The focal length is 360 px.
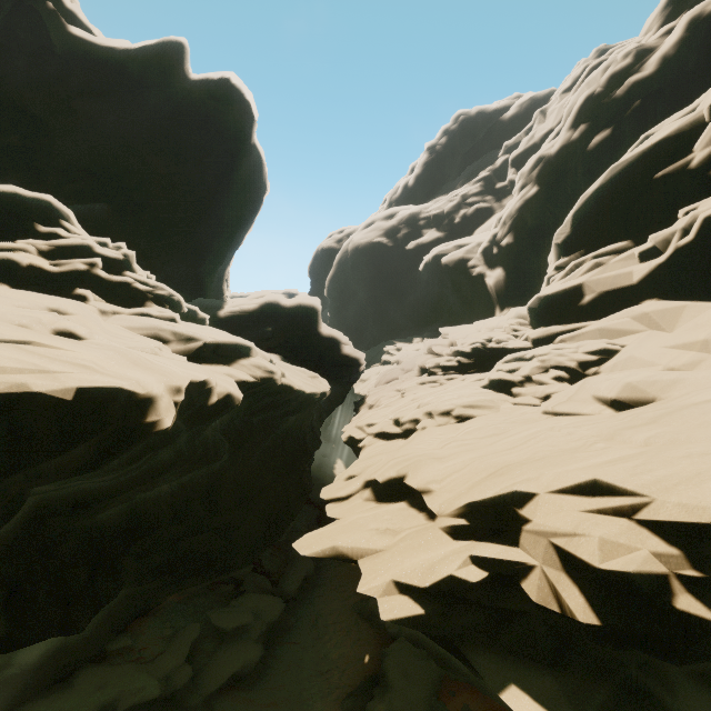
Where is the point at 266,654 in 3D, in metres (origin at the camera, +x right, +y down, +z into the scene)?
(-3.96, 13.26, 15.75)

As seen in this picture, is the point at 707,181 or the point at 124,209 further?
the point at 124,209

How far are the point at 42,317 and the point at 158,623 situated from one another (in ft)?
49.8

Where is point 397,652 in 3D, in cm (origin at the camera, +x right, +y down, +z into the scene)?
(177, 1264, 1512)

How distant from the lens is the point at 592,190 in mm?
17734

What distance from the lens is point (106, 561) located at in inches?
375

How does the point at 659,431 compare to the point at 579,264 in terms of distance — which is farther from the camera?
the point at 579,264

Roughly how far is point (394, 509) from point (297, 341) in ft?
62.2

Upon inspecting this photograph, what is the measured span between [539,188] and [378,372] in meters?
25.4

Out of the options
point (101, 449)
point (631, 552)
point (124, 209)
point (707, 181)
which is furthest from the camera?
point (124, 209)

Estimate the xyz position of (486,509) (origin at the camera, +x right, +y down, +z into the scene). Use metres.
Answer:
(1.83, 2.16, 4.98)

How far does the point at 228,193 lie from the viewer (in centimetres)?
3466

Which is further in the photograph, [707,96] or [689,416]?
[707,96]

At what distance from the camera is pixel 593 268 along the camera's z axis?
1625cm

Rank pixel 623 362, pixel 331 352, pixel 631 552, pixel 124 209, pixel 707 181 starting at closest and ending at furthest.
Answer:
pixel 631 552 < pixel 623 362 < pixel 707 181 < pixel 331 352 < pixel 124 209

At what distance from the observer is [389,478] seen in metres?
7.80

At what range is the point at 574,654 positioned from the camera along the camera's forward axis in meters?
3.70

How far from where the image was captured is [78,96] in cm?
2833

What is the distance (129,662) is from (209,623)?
128 inches

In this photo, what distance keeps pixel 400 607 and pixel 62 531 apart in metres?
8.39

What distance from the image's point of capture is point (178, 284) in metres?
37.5

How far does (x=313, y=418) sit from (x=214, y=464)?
762 centimetres

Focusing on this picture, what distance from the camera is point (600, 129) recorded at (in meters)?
30.8
